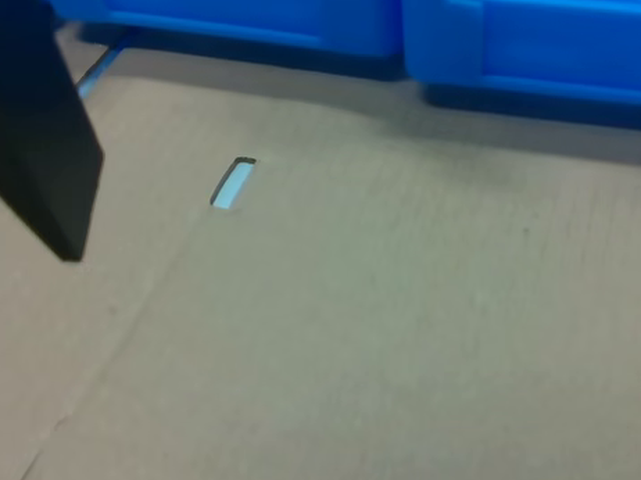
camera-to-point 383,175 distance: 0.311 meters.
far object point 201,89 vs point 120,416: Point 201,89.
distance from camera to point 181,151: 0.328 meters.
point 408,249/point 371,95 closer to camera: Point 408,249.
range to point 268,329: 0.267 meters.
